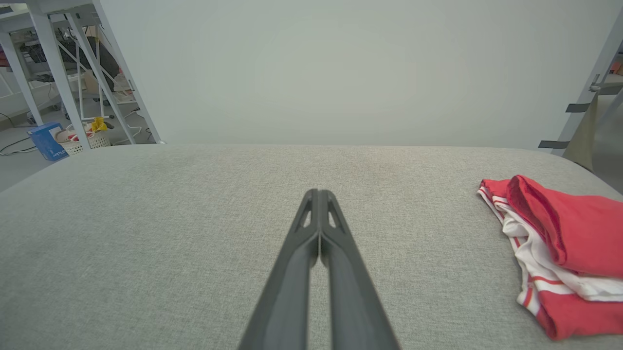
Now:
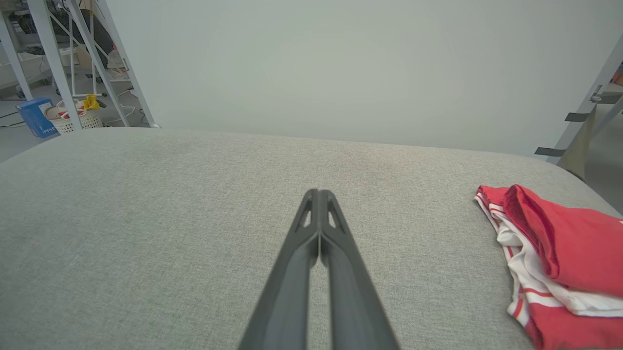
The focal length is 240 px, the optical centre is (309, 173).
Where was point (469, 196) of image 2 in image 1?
[473, 190]
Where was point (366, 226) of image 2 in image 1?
[370, 225]
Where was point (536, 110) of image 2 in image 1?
[535, 104]
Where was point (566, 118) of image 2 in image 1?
[567, 110]
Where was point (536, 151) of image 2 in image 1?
[540, 145]
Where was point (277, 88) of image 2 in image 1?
[277, 99]
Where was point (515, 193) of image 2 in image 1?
[517, 183]
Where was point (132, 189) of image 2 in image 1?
[140, 202]
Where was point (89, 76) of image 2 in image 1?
[97, 99]
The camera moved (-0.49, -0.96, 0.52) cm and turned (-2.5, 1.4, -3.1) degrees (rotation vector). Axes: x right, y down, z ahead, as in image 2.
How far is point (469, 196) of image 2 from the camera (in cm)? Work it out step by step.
Match in image 1: (473, 190)
Lens distortion: small
Without the rotation = (473, 190) rotated by (2.5, -1.4, 3.1) degrees = (463, 188)
Disparity in y = 188 - 196 = -8 px, too small to triangulate
Depth by eye ~ 31.4 cm
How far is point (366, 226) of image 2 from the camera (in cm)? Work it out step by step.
Match in image 1: (370, 225)
Lens distortion: small
Without the rotation = (370, 225) rotated by (2.5, -1.4, 3.1) degrees = (361, 217)
Disparity in y = 217 - 226 = -9 px, too small to triangulate
Depth by eye ~ 26.9 cm
